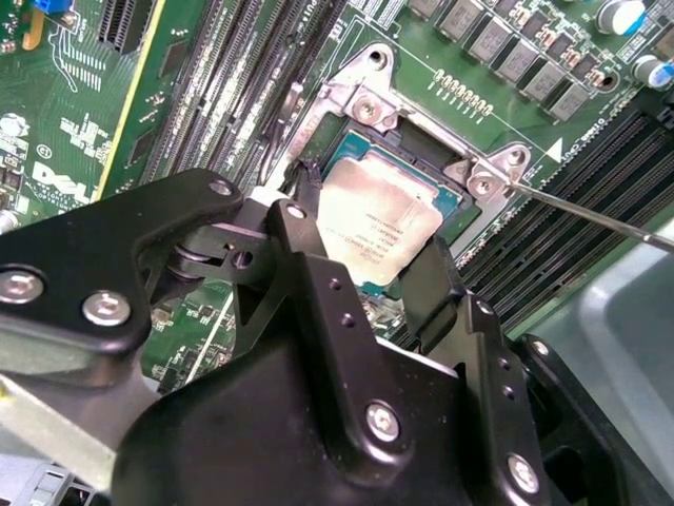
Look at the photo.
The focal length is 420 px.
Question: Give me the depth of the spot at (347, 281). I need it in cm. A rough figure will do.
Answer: 9 cm

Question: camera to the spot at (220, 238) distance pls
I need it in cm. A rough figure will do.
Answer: 10 cm

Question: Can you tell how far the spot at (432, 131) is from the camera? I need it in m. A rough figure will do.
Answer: 0.13 m

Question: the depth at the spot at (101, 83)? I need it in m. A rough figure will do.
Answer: 0.13 m

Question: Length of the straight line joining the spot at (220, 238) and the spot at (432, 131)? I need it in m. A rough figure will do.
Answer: 0.07 m

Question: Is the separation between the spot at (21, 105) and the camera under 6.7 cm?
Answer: Nope

